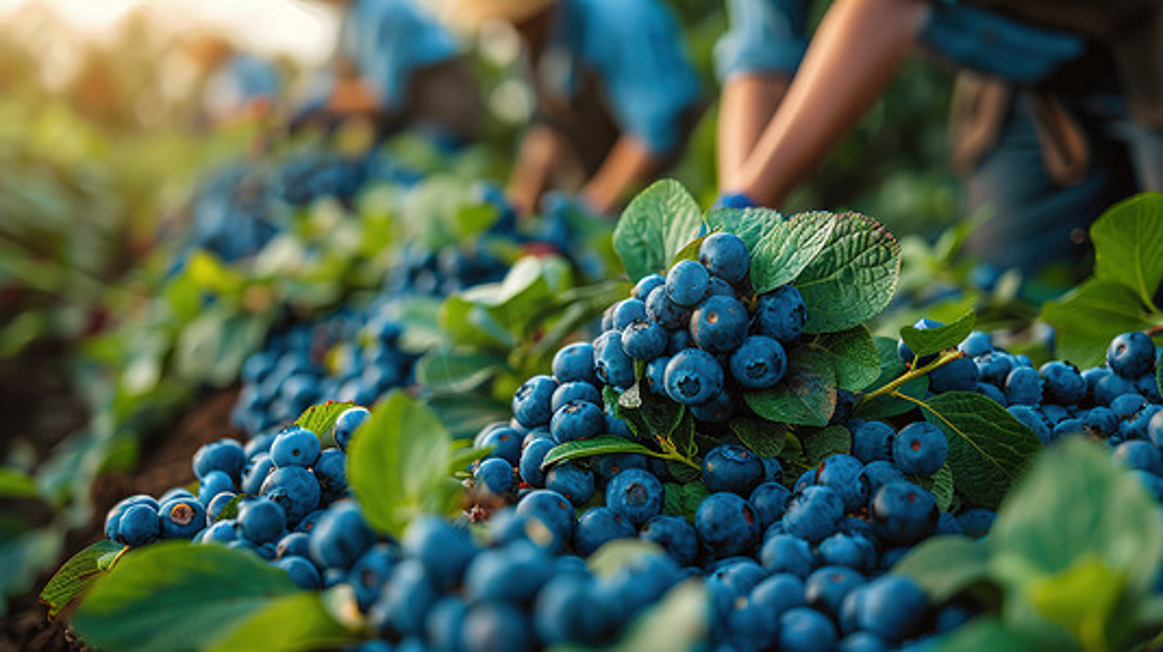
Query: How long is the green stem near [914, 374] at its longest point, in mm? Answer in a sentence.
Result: Judging from the image, the green stem near [914, 374] is about 34 millimeters long.
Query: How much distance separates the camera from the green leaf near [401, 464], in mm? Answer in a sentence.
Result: Along the camera's viewing axis, the green leaf near [401, 464] is 259 millimeters out.
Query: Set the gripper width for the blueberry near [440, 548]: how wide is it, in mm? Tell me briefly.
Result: Measured across, the blueberry near [440, 548] comes to 16 millimeters.
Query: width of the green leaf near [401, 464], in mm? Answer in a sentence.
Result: The true width of the green leaf near [401, 464] is 25 millimeters.
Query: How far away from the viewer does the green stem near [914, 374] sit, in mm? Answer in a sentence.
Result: In this image, the depth of the green stem near [914, 374] is roughly 313 millimeters.
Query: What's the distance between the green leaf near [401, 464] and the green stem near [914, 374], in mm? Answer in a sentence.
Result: Measured in 3D, the distance from the green leaf near [401, 464] to the green stem near [914, 374] is 162 millimeters.
